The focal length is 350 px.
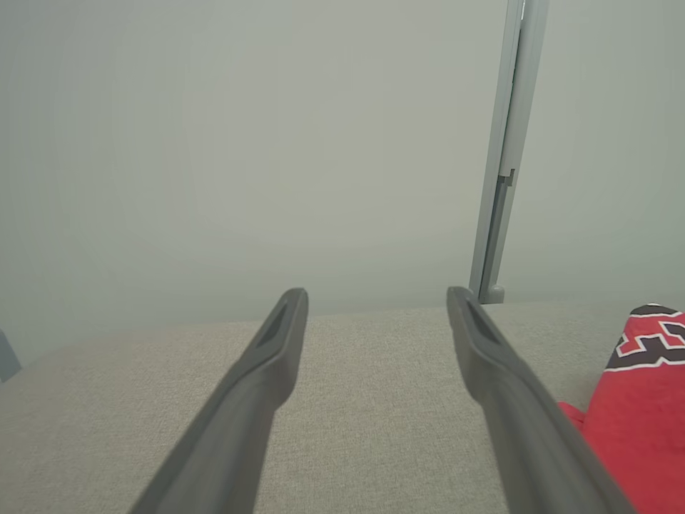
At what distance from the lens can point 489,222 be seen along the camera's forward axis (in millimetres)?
704

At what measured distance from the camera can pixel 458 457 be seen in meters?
0.241

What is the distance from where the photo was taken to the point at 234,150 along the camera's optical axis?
0.620 metres

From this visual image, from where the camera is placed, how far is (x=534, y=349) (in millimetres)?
351

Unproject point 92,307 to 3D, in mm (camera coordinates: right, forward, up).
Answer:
(-472, 706, -96)

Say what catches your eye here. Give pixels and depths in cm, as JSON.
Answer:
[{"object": "garment", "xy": [683, 422], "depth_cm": 19.5}]

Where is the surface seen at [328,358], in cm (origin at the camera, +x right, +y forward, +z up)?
(-1.3, 36.3, -10.5)

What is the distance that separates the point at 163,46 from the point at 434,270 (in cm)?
60.5

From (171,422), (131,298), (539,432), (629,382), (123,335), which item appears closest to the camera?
(539,432)

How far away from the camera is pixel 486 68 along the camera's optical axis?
59.2 centimetres

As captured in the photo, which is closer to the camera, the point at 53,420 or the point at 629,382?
the point at 629,382

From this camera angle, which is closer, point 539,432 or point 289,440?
point 539,432

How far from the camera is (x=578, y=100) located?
0.617 m

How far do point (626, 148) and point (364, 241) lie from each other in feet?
1.880

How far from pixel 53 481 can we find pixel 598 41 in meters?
0.923

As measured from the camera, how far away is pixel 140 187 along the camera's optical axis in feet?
2.071

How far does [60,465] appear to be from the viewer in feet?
0.878
